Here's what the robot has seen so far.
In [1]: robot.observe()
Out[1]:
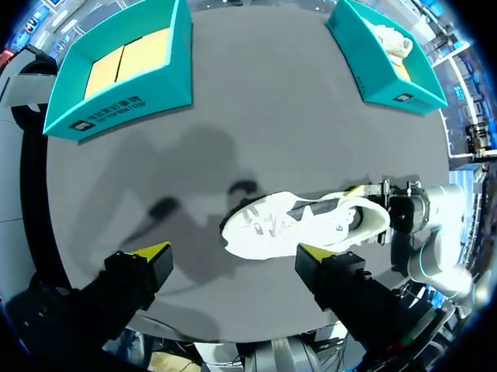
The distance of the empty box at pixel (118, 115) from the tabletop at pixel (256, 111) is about 11.2 inches.
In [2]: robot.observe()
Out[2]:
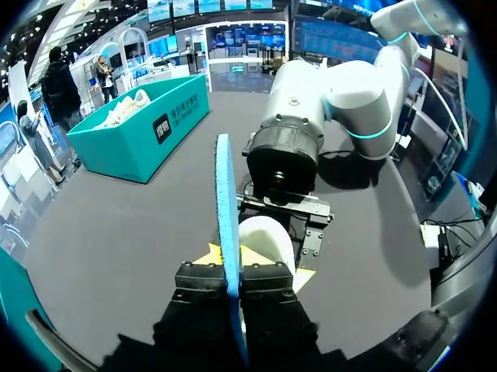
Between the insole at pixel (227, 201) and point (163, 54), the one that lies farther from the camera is point (163, 54).
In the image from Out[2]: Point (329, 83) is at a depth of 8.1 inches.
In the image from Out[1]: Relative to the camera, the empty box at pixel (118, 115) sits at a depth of 10.0 inches.
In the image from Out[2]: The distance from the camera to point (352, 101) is 7.3 inches.
